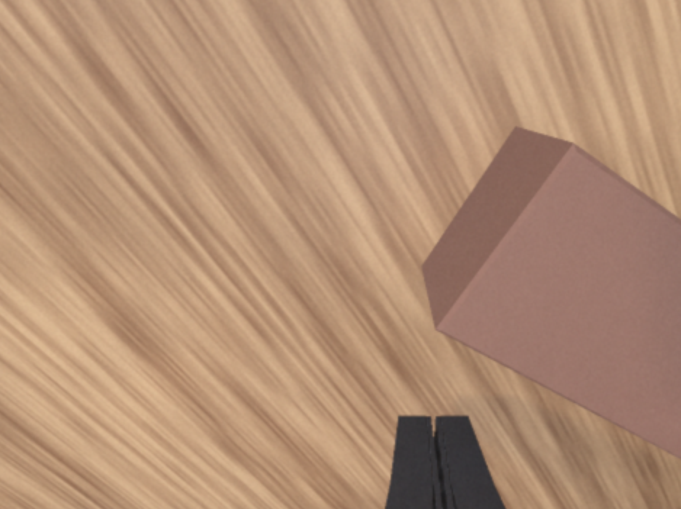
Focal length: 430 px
Question: Operator check: the box at x=630, y=312 left or right of TCP? Use a full sentence.
Answer: In this image, the box at x=630, y=312 sits on the gripper's right.

Question: For the fingertips to meet the spot at pixel x=10, y=309, what sideways, vertical and forward/back shift is required in centimetres? No need to be exact. Use a full sentence.
Answer: For the jaws to reach the spot at pixel x=10, y=309, they need to travel 11 cm to the left, 2 cm up and 2 cm forward.

Question: vertical offset, wrist-cam image, gripper line to the box at x=630, y=312
Answer in centimetres. No need to be exact. Use a full sentence.
Answer: The gripper's vertical error to the box at x=630, y=312, expressed in its own frame, is 4 cm up.

